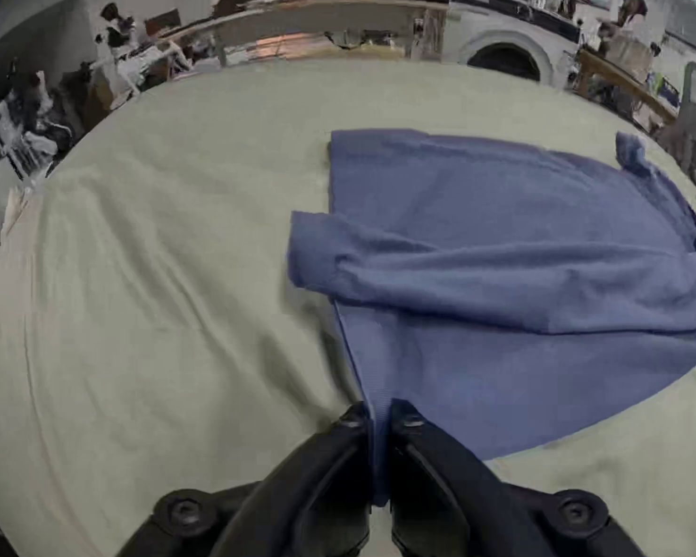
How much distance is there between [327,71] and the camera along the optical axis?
43.0cm

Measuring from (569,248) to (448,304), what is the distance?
0.115m

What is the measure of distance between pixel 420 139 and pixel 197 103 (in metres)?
0.415

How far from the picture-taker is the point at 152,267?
0.565ft

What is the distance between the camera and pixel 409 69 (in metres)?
0.449

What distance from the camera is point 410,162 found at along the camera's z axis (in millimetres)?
208

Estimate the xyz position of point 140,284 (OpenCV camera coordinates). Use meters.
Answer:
(-0.156, 0.003, 0.165)

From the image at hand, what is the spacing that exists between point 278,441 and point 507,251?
172 mm

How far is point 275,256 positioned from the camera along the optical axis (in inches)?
6.77

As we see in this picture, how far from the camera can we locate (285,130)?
269 mm

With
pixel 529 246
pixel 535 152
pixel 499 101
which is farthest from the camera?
pixel 499 101

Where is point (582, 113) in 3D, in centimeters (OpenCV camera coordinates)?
(57.0, -42.8, 40.9)

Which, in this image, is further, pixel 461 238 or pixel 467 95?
pixel 467 95

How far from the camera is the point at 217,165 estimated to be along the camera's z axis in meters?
0.237

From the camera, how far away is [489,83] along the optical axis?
43.3cm

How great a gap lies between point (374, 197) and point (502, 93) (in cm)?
46.1

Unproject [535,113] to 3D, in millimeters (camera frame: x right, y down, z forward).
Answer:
(325, -303, 341)

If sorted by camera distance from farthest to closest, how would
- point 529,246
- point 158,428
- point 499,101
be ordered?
point 499,101 > point 529,246 > point 158,428

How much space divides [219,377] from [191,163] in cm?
23.3

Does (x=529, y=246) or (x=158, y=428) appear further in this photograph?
(x=529, y=246)

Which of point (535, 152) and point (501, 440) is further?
point (535, 152)

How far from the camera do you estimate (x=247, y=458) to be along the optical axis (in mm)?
108

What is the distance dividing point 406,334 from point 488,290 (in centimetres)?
5.4
